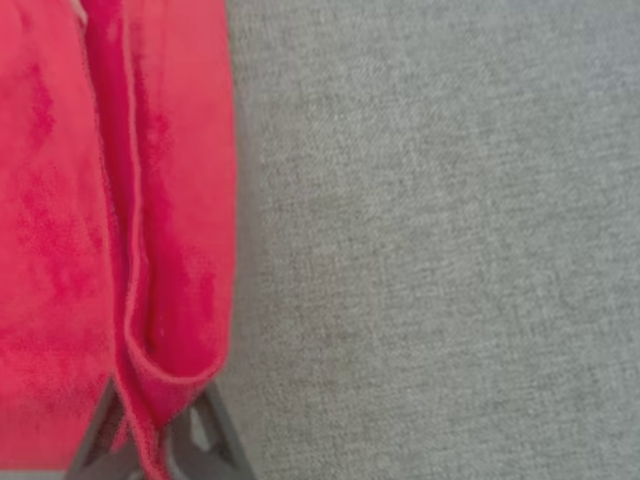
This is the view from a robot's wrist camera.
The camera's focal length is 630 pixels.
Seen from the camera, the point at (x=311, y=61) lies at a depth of 155 mm.
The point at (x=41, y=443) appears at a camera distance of 126 mm.
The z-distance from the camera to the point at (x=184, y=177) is 145 mm.
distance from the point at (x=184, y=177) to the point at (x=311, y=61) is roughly 39 mm
